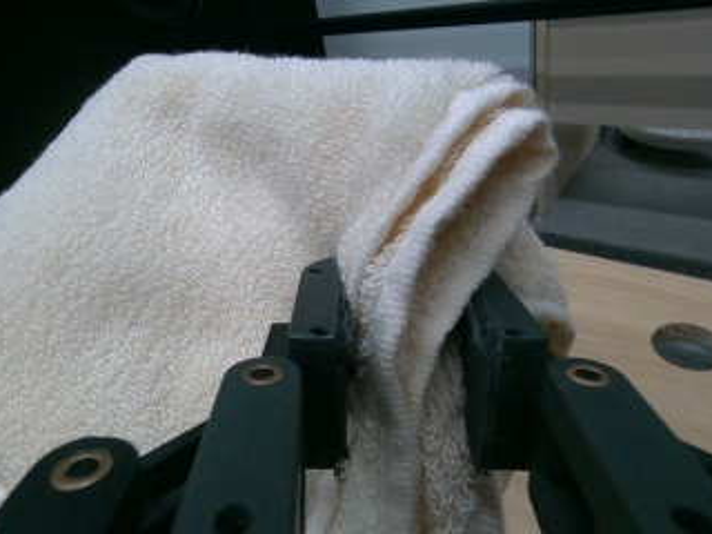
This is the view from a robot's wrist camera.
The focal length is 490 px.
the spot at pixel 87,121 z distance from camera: 0.129 m
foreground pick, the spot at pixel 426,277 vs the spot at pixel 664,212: the spot at pixel 426,277
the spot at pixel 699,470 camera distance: 0.051 m
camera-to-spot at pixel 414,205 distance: 0.082 m
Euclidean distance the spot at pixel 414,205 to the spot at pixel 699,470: 0.052 m
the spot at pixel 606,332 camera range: 0.391 m
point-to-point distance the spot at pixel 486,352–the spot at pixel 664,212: 1.640 m
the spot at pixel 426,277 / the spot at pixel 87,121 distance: 0.105 m
